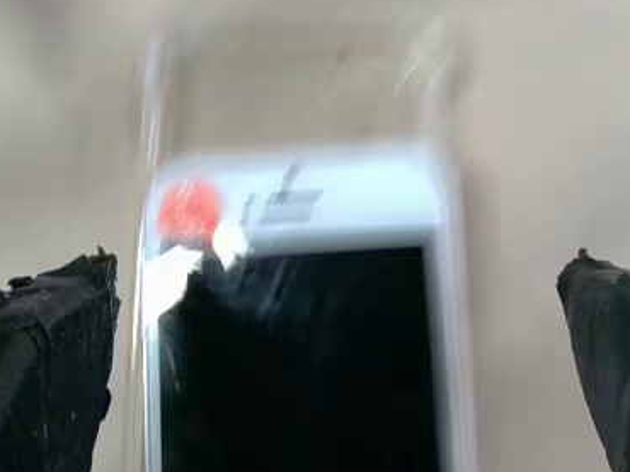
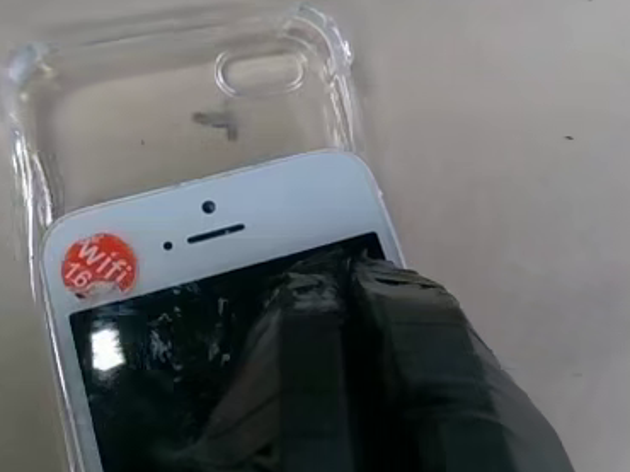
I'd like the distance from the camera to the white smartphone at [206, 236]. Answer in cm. 10.0 cm
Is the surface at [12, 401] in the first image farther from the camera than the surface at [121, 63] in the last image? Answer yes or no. no
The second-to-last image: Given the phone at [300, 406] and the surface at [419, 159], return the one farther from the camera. the surface at [419, 159]
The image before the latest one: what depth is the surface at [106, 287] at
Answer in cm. 9.7 cm
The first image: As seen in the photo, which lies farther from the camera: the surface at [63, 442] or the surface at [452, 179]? the surface at [452, 179]
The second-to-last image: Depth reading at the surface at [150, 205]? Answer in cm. 11.7 cm
